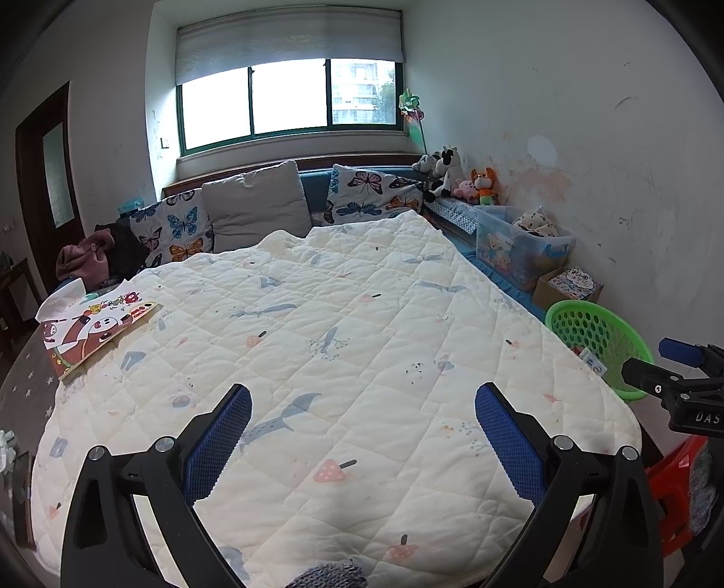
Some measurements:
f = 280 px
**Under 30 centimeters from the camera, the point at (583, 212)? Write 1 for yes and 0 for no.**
0

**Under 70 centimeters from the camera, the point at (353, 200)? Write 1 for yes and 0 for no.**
0

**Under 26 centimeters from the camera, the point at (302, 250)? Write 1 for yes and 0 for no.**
0

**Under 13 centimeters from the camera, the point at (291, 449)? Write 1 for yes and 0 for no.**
0

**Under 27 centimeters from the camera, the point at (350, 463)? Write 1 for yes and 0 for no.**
1

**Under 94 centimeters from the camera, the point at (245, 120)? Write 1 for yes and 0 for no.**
0

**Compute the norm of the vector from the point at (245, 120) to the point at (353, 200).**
Around 142.9 centimeters, point to point.

